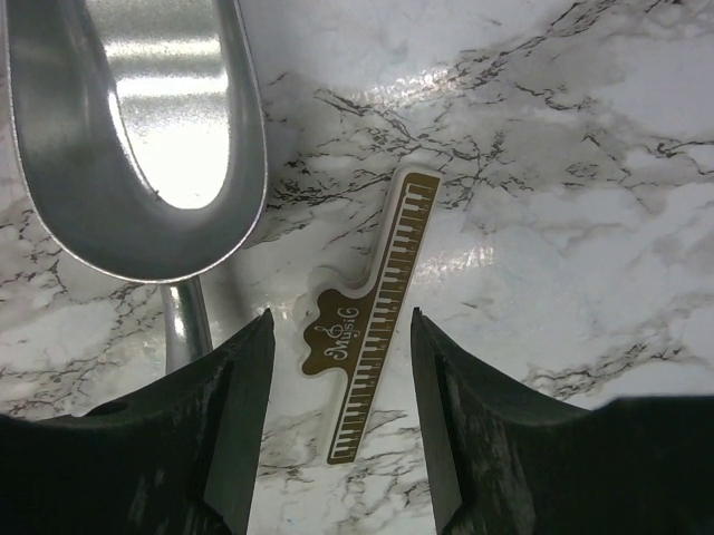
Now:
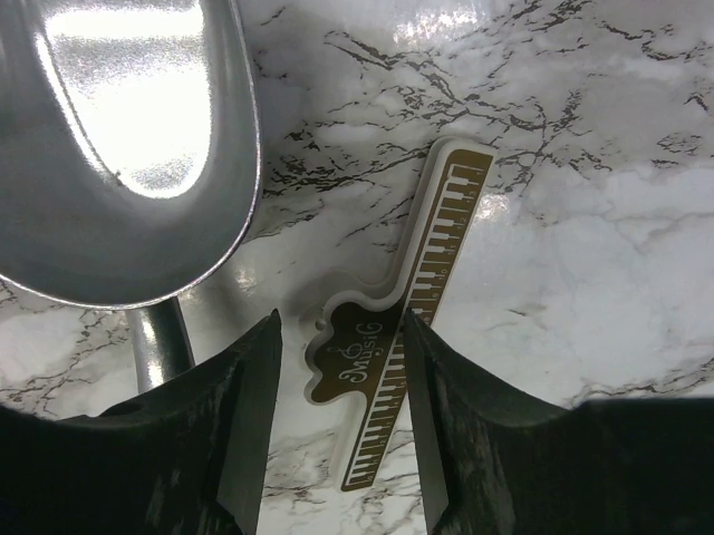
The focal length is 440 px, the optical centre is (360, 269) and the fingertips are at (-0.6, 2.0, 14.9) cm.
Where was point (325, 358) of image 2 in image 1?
[312, 335]
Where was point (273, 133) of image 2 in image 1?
[276, 162]
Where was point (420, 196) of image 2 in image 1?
[386, 209]
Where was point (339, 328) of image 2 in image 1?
[323, 310]
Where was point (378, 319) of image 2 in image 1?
[355, 305]
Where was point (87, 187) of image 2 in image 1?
[135, 200]
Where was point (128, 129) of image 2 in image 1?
[168, 158]
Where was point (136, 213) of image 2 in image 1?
[170, 219]
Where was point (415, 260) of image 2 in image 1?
[383, 257]
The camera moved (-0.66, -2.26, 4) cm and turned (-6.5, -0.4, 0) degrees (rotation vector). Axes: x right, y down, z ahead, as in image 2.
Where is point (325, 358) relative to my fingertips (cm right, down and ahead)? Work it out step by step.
Match in image 1: (312, 335)
Lens distortion: small
Corrected for the turn = (312, 335) rotated by (6.5, 0.4, 0) degrees = (316, 285)
Shift in y = 285 − 358 = -73 px
Pixels from centre = 285 − 269 = 16 px
Depth = (focal length × move down − pixels from centre × move ahead) / shift = (440 × (-2.26) − 16 × 4) / (-73) = (-994.4 − 64) / (-73) = -1058.4 / (-73) = 14.5 cm
Right of the camera = (x − centre x) × depth / focal length = (325 − 360) × 14.5 / 440 = -1.2 cm
Down from the camera = (y − centre y) × depth / focal length = (358 − 269) × 14.5 / 440 = 2.9 cm
Offset = (right, down, depth) − fingertips = (-1.2, 2.9, 14.5) − (-0.6, 2.0, 14.9) = (-0.6, 0.9, -0.4) cm
If I closed now, would that point be between the fingertips? yes
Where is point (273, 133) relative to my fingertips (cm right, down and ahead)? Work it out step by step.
Match in image 1: (276, 162)
Lens distortion: small
Corrected for the turn = (276, 162) rotated by (6.5, 0.4, 0) degrees = (276, 108)
Shift in y = 108 − 133 = -25 px
Pixels from centre = 108 − 269 = -161 px
Depth = (focal length × move down − pixels from centre × move ahead) / shift = (440 × (-2.26) − (-161) × 4) / (-25) = (-994.4 − (-644)) / (-25) = -350.4 / (-25) = 14.0 cm
Right of the camera = (x − centre x) × depth / focal length = (273 − 360) × 14.0 / 440 = -2.8 cm
Down from the camera = (y − centre y) × depth / focal length = (133 − 269) × 14.0 / 440 = -4.3 cm
Offset = (right, down, depth) − fingertips = (-2.8, -4.3, 14.0) − (-0.6, 2.0, 14.9) = (-2.2, -6.3, -0.9) cm
If I closed now, would that point be between the fingertips? no
